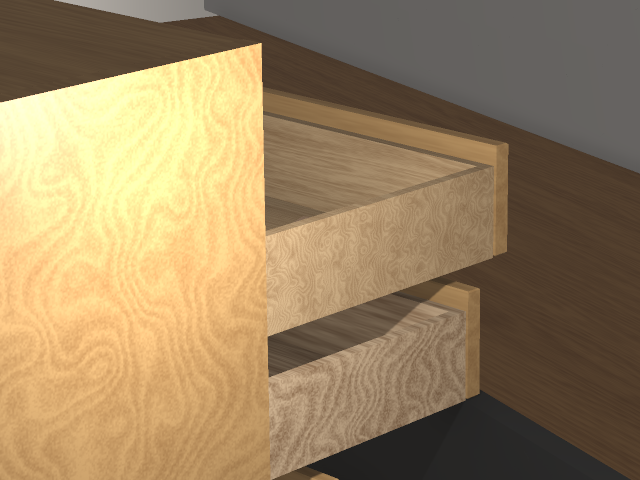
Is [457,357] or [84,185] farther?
[457,357]

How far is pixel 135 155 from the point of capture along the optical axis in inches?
49.40

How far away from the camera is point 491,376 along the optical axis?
3.88m

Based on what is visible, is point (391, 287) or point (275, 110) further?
point (275, 110)

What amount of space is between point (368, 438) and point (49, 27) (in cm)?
34.3

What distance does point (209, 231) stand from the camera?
1307 mm

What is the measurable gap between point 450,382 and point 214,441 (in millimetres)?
240

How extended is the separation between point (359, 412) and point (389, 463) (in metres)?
0.20

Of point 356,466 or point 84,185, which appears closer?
point 84,185

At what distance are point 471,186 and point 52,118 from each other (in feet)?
1.26

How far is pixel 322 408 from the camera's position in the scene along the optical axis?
1.45 m

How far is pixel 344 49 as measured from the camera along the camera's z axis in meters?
6.10

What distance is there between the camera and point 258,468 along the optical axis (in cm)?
137.8

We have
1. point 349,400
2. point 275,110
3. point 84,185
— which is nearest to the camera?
point 84,185

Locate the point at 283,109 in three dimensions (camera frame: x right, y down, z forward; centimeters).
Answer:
(-2.6, -9.4, 165.1)

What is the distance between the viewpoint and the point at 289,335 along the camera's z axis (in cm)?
164.8

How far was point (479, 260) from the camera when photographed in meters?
1.53

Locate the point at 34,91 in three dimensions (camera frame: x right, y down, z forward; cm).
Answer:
(-15.0, -7.8, 120.3)

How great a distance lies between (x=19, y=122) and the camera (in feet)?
3.91

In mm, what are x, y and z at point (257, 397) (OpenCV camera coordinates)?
(-37, 94, 1364)

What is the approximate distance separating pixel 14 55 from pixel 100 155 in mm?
93

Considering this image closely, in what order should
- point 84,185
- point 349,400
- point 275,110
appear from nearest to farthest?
point 84,185 → point 349,400 → point 275,110

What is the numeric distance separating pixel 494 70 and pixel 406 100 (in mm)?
303
